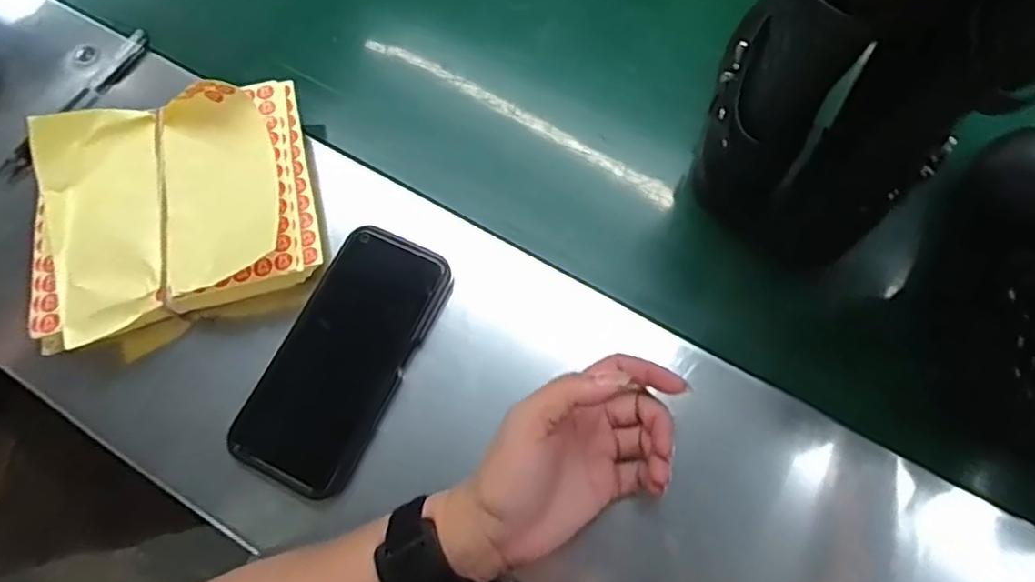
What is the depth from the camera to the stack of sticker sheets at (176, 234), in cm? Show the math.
Edge pixels: (33, 228), (322, 228)
Physical size across the view ≈ 20.2 cm
Size in the image = 322 − 33 = 289 px
Focal length ≈ 640 px
Depth = focal length × physical size / size in the image = 640 × 20.2 / 289 = 44.7 cm
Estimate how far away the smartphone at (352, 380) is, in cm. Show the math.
Edge pixels: (409, 241), (276, 481)
Physical size across the view ≈ 18.1 cm
Size in the image = √((409 − 276)² + (481 − 241)²) = 274 px
Depth = focal length × physical size / size in the image = 640 × 18.1 / 274 = 42.3 cm
